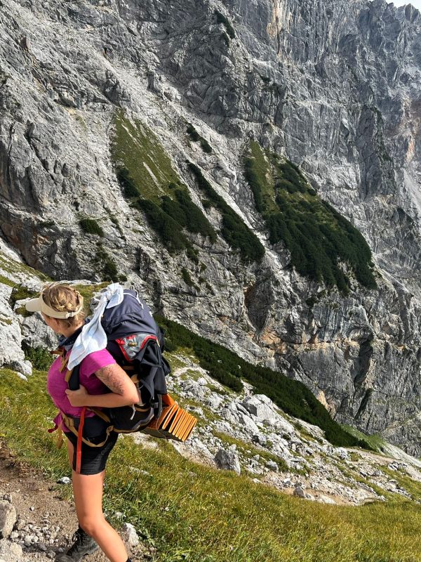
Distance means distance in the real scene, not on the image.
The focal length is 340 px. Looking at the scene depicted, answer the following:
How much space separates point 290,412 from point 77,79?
58.0 metres

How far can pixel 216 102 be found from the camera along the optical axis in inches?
2889

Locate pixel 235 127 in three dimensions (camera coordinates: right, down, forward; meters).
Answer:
(5.42, -33.37, 73.19)

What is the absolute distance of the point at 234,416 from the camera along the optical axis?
19.0m

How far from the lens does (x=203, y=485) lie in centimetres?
582

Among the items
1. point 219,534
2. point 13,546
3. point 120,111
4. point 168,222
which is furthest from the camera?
point 120,111

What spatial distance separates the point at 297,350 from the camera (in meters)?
52.7

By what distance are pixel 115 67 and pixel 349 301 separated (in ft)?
204

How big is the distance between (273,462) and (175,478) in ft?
39.9

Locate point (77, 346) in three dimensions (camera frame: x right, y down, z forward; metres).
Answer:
(-1.03, 0.51, 2.61)

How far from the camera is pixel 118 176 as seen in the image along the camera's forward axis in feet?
162

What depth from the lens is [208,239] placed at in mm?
51625

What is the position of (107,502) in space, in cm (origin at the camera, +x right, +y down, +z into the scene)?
(-112, 241, 366)

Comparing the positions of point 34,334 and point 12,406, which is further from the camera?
point 34,334

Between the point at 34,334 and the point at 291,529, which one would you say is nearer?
the point at 291,529

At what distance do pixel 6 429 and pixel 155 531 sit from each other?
277 cm

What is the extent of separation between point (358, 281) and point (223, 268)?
2775 cm

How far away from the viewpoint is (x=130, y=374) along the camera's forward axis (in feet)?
9.02

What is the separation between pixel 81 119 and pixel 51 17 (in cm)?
2419

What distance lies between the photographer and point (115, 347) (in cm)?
268

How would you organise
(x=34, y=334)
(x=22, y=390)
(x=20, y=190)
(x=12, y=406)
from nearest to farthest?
1. (x=12, y=406)
2. (x=22, y=390)
3. (x=34, y=334)
4. (x=20, y=190)

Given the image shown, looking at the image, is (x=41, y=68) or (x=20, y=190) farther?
(x=41, y=68)

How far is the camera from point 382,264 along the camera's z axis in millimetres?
79312
